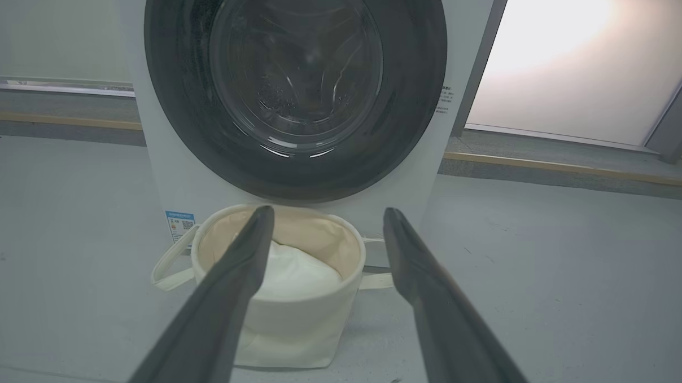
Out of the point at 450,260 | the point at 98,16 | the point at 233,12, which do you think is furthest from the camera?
the point at 98,16

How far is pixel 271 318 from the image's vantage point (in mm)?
428

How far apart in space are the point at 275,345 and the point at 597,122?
2154 mm

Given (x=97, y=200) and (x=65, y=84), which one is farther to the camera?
(x=65, y=84)

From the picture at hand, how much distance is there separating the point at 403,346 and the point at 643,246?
1135 millimetres

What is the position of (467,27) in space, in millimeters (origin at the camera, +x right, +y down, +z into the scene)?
(203, -263, 436)

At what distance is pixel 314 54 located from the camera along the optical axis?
503 millimetres

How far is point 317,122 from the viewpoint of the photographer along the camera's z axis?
22.42 inches

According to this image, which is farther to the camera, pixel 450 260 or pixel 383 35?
pixel 450 260

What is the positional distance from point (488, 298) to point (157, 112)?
0.88 meters

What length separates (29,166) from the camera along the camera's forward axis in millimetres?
1018

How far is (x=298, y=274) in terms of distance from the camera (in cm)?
60.4

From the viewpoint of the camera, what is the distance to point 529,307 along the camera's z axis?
2.394ft

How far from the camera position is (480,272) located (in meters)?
0.82

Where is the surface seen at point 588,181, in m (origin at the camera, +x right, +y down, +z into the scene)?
(1.287, -0.052, 1.430)

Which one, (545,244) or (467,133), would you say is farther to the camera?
(467,133)

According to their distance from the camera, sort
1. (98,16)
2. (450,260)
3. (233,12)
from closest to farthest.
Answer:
(233,12), (450,260), (98,16)

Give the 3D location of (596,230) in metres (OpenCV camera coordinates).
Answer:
(1.013, 0.155, 1.091)

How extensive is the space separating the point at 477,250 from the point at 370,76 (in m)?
0.68

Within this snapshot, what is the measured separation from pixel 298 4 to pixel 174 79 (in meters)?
0.24

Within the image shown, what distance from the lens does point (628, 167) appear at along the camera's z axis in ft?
5.04

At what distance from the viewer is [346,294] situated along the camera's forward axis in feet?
1.49

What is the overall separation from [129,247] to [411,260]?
0.91 metres
